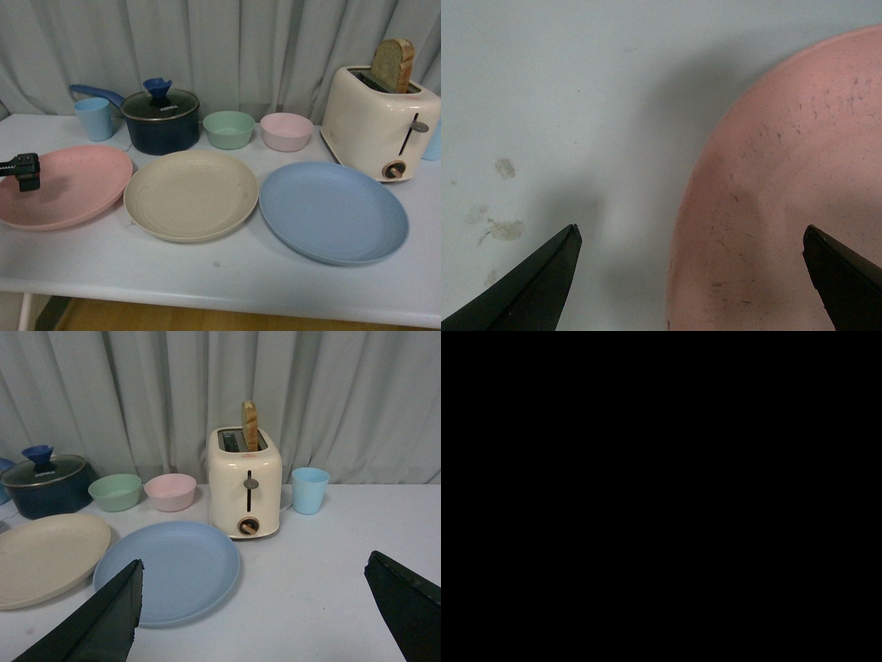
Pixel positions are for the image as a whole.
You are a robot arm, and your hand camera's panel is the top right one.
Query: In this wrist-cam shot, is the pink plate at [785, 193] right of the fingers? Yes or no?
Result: Yes.
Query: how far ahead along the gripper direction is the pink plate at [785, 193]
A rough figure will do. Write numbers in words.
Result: Two centimetres.
